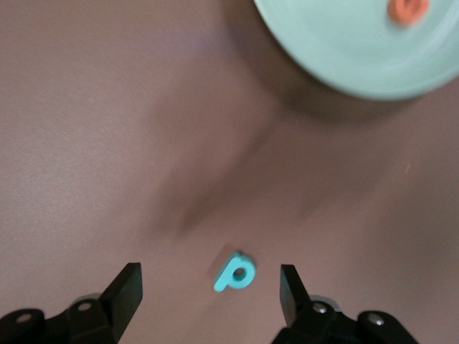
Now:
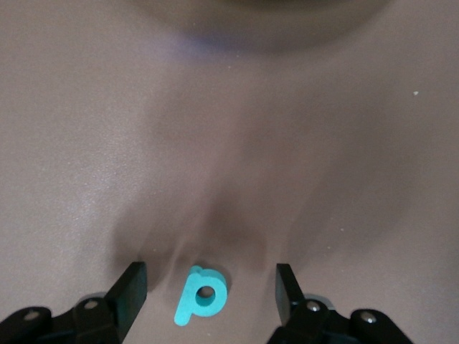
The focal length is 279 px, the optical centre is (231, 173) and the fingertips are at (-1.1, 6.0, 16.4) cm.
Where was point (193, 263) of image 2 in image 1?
[235, 250]
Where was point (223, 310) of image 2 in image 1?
[250, 285]
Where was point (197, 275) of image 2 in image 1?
[237, 259]
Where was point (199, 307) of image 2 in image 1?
[233, 281]
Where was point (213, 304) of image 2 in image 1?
[243, 281]
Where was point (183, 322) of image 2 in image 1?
[220, 289]
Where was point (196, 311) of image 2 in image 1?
[231, 283]
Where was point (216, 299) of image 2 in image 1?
[246, 277]
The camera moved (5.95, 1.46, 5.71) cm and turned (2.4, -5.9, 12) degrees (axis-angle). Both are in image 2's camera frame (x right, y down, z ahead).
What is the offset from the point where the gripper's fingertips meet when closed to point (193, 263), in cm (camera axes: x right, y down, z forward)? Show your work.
Same point in image 1: (235, 250)
Lens distortion: small
With the camera's turn undone = (235, 250) rotated by (-2.4, 5.9, -12) degrees = (281, 258)
Parallax in x = 281 - 193 = 88 px
Pixels from centre = 281 - 231 = 50 px
Depth = (focal length * move right - pixels from centre * move ahead) / parallax = (279 * 5.95 - 50 * 5.71) / 88 = (1660.05 - 285.5) / 88 = 1374.55 / 88 = 15.6 cm
Right of the camera = (x - centre x) * depth / focal length = (193 - 231) * 15.6 / 279 = -2.1 cm
Down from the camera = (y - centre y) * depth / focal length = (263 - 173) * 15.6 / 279 = 5.0 cm
From the fingertips = (right, down, depth) - fingertips = (-2.1, 5.0, 15.6) - (-1.1, 6.0, 16.4) = (-1.0, -1.0, -0.8) cm
Between the fingers? yes
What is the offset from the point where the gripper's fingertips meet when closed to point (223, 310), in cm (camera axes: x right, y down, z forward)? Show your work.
Same point in image 1: (250, 285)
Lens distortion: small
With the camera's turn undone = (250, 285) rotated by (-2.4, 5.9, -12) degrees = (305, 291)
Parallax in x = 305 - 223 = 82 px
Pixels from centre = 305 - 231 = 74 px
Depth = (focal length * move right - pixels from centre * move ahead) / parallax = (279 * 5.95 - 74 * 5.71) / 82 = (1660.05 - 422.54) / 82 = 1237.51 / 82 = 15.1 cm
Right of the camera = (x - centre x) * depth / focal length = (223 - 231) * 15.1 / 279 = -0.4 cm
Down from the camera = (y - centre y) * depth / focal length = (310 - 173) * 15.1 / 279 = 7.4 cm
From the fingertips = (right, down, depth) - fingertips = (-0.4, 7.4, 15.1) - (-1.1, 6.0, 16.4) = (0.7, 1.4, -1.3) cm
Between the fingers? maybe
